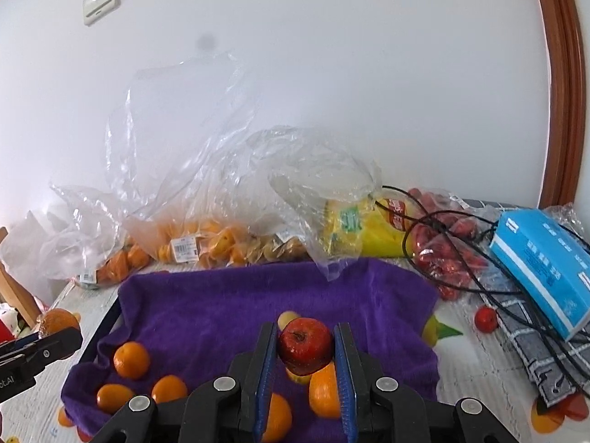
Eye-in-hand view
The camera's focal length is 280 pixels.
Query: When rendering a z-buffer whose values increase with distance from the camera, which has the larger value, the small red fruit seen at (x=306, y=341) or the orange seen at (x=281, y=415)?
Result: the orange
Query: To put the purple cloth seen at (x=192, y=320) dead centre, is aiming the camera a bit more to the right the correct fix?
Result: no
Query: Left or right: which direction should I push the purple cloth seen at (x=192, y=320) to widen its gap from the photo's centre line?
Result: left
